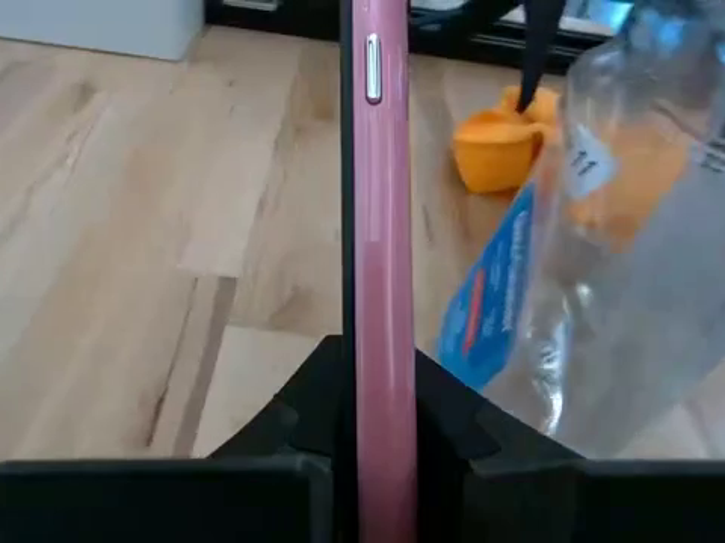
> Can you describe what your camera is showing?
A slim pink object with a silver side button, which looks like a phone seen edge-on, stands between my black gripper fingers, with a clear plastic package with a blue label, an orange object and a light wood floor behind it.
> Between the phone @ (378, 270) and the spot at pixel (287, 282), what's the distance, in cm?
18.2 cm
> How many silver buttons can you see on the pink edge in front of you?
There is one silver button.
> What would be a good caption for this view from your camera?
A pink phone-like object held edge-on in a black gripper above a wooden floor.
